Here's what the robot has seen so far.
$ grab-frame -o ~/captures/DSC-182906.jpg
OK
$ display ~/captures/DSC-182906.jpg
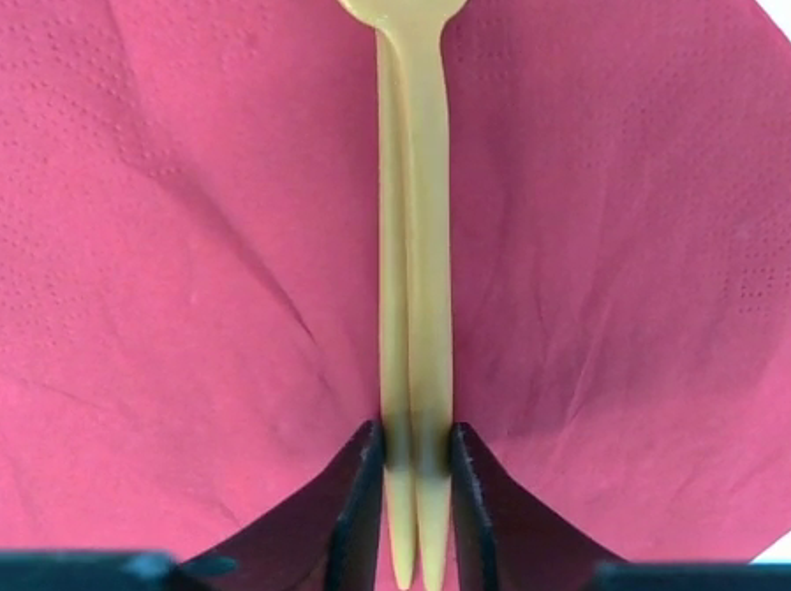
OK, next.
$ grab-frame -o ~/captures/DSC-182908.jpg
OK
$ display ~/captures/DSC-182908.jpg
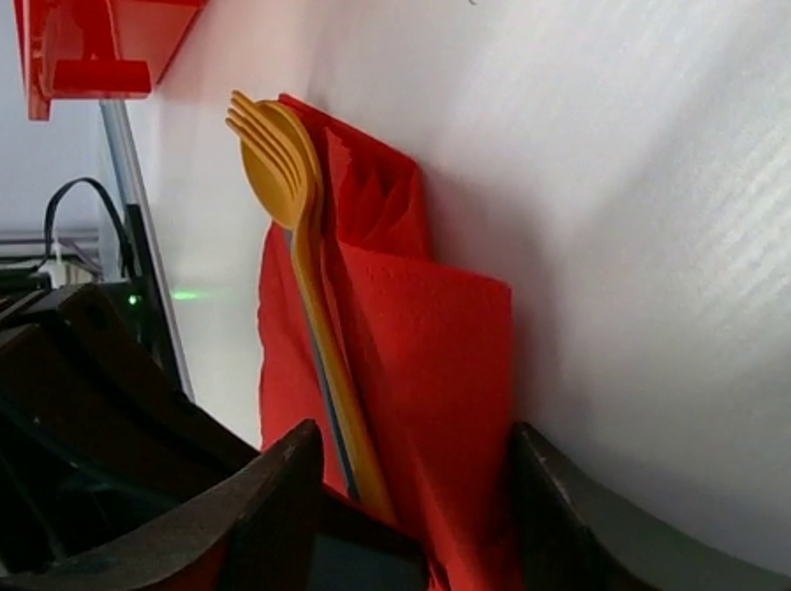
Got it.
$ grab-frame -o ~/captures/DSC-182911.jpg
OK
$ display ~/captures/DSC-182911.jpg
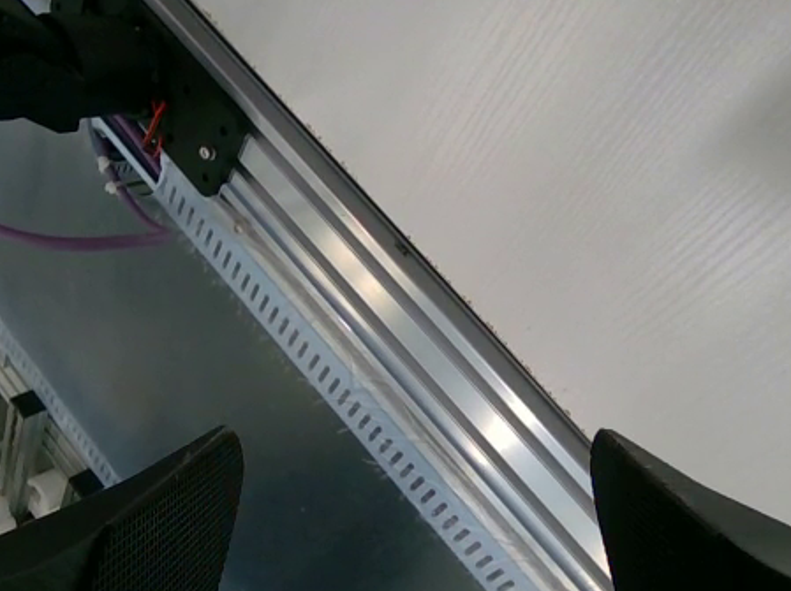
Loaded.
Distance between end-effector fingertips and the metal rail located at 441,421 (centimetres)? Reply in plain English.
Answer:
28.1 centimetres.
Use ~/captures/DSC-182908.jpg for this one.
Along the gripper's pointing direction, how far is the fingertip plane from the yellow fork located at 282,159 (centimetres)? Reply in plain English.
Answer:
Roughly 12.3 centimetres.
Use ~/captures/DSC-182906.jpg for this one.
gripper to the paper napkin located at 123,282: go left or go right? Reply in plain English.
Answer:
Pretty sure it's left.
